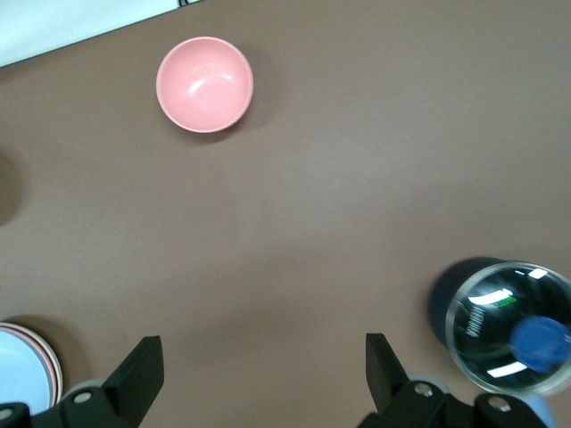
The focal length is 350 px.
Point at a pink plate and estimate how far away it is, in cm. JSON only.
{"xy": [205, 79], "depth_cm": 52.4}
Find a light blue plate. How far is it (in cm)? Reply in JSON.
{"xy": [24, 376], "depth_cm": 52.7}
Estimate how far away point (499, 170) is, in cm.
51.5
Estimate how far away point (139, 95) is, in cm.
54.1
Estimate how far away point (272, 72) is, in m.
0.529
